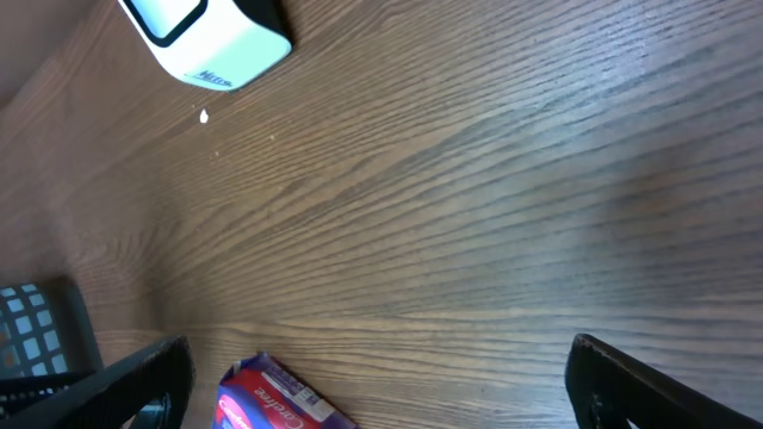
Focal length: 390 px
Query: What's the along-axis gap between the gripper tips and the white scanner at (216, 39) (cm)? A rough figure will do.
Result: about 21 cm
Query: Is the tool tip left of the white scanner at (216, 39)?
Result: no
